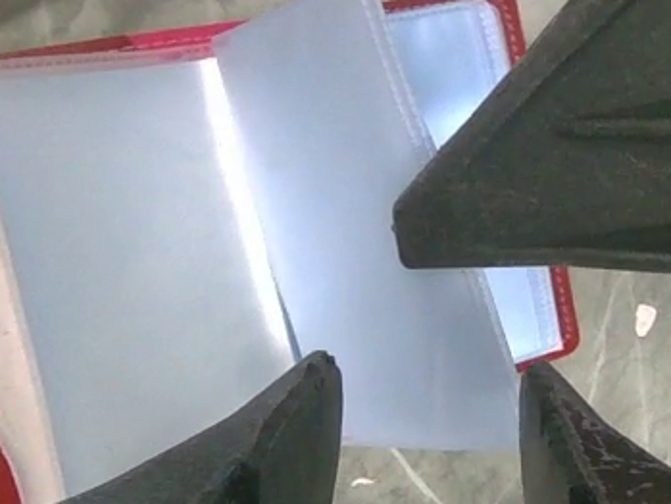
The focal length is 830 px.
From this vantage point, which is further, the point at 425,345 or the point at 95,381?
the point at 95,381

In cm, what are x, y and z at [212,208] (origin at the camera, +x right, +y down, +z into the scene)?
(-2.7, -1.0, 19.3)

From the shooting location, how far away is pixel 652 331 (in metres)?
0.251

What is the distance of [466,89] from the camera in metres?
0.210

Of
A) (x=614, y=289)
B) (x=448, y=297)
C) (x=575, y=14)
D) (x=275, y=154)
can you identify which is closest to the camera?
(x=575, y=14)

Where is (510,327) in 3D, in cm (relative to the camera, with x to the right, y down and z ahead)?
(4.7, 2.0, 21.9)

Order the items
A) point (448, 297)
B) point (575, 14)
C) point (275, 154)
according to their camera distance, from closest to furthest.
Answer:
point (575, 14) → point (448, 297) → point (275, 154)

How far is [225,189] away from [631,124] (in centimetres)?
10.0

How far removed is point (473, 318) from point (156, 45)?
0.305 ft

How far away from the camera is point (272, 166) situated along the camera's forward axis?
0.185m

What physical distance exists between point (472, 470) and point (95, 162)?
0.415ft

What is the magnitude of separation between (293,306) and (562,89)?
0.304 ft

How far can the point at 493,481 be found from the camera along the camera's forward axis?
0.756 ft

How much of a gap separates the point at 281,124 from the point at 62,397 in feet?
0.245

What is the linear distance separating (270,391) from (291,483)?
0.024m

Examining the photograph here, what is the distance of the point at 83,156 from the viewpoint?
7.14 inches

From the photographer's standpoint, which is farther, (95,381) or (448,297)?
(95,381)

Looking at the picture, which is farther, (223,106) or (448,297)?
(223,106)

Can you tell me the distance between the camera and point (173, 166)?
0.189 m

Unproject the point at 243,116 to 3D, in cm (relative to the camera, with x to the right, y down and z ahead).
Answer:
(-1.9, -3.0, 18.9)

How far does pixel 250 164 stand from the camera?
0.625 ft

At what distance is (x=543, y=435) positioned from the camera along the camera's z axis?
101 millimetres

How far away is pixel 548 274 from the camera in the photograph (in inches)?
8.96
